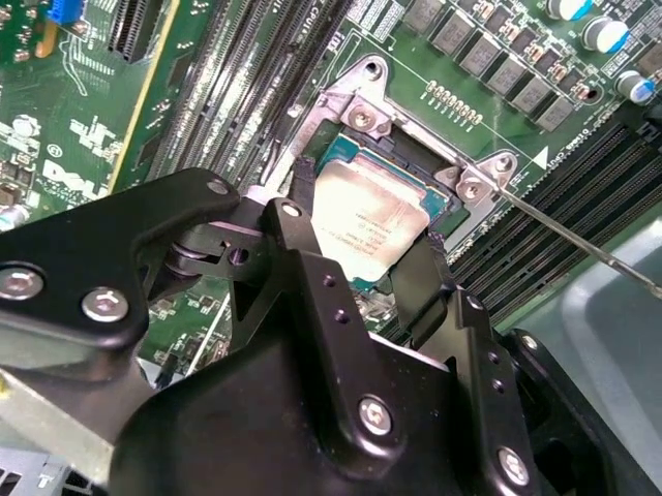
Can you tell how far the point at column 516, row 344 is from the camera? 11.0 cm
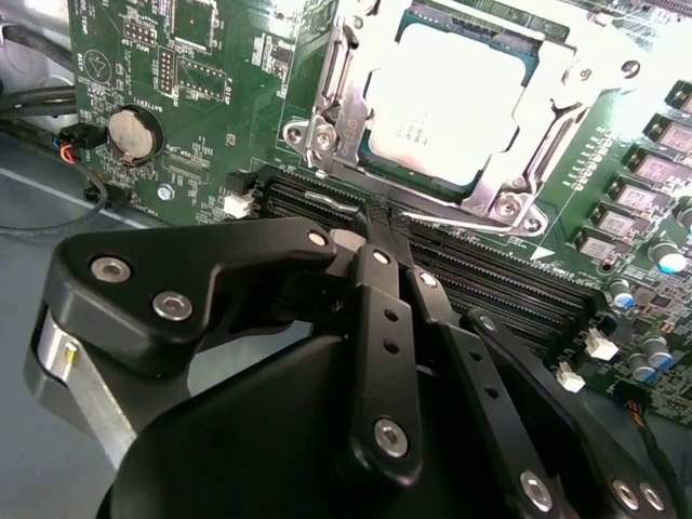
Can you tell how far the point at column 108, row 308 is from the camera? 6.6 cm
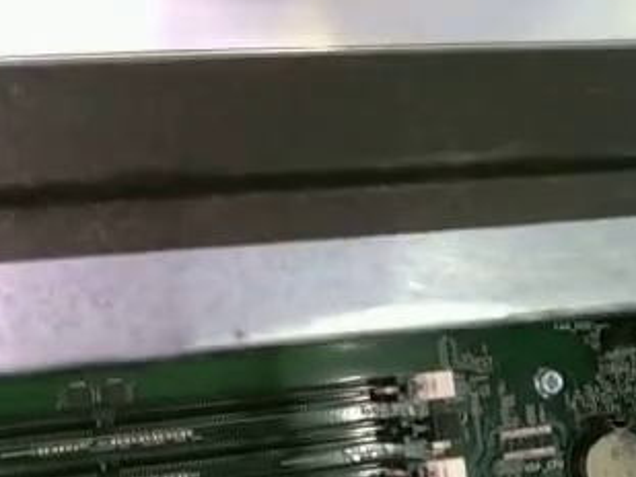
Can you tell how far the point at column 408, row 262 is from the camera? 5.5 cm
